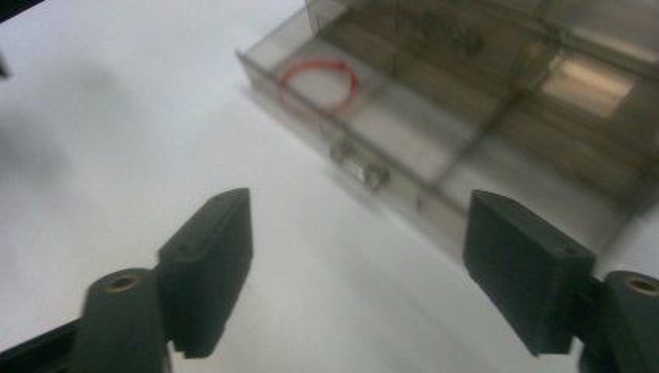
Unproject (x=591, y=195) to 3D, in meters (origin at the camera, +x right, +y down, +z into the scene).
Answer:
(0.134, 0.005, 0.171)

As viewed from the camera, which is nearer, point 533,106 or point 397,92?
point 533,106

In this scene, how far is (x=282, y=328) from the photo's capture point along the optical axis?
162mm

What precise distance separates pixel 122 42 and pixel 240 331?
10.73 inches

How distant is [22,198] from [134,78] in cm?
11.5

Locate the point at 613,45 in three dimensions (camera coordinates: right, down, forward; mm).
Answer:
(104, -51, 122)

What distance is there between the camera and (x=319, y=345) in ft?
0.512

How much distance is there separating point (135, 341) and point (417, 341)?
0.130 m

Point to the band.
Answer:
(317,86)

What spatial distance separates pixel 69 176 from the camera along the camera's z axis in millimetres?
227

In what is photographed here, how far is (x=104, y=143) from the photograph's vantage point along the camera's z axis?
238 mm

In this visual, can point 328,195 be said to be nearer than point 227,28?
Yes

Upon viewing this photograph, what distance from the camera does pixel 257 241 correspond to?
7.31 inches

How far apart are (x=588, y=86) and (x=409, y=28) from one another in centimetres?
9.1

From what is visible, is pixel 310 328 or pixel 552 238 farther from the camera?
pixel 310 328

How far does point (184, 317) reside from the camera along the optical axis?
0.065 m

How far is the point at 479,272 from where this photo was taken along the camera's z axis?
0.299 ft

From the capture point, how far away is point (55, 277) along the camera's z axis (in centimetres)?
19.2
